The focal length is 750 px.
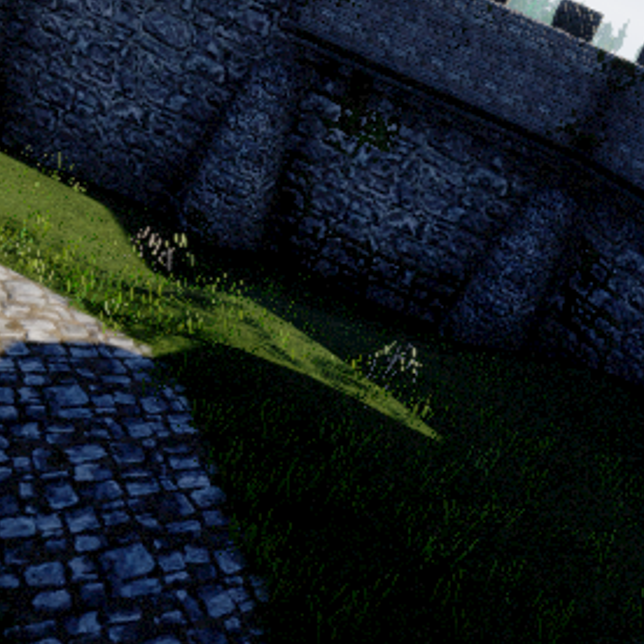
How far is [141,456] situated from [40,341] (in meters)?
2.56

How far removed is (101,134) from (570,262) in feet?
45.3

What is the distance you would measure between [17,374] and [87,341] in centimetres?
134

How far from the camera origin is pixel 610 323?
18080mm

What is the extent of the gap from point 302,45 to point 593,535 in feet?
46.1

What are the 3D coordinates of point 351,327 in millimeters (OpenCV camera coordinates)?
(810, 58, 17984)

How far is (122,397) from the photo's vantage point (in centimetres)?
1068

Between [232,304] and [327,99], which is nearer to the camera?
[232,304]

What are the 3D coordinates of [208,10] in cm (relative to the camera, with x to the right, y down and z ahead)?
(-294, -847, 2013)

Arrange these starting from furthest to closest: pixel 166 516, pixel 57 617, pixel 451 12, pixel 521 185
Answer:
pixel 521 185 → pixel 451 12 → pixel 166 516 → pixel 57 617

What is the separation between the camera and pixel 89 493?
9.05 m

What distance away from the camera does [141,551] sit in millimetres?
8558

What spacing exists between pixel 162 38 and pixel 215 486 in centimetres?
1510

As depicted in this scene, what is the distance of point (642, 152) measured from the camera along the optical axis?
54.9 feet

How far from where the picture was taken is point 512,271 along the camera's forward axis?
62.6 feet

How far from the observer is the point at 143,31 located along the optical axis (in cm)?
2086

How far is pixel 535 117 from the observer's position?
1826 cm

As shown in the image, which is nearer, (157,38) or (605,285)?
(605,285)

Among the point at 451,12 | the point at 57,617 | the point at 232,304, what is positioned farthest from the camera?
the point at 451,12

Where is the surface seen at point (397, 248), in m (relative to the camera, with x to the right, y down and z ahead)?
(2.27, -2.18, 21.18)

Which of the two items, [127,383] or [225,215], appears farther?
[225,215]

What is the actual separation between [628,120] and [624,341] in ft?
18.1

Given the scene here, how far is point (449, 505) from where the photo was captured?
10839mm
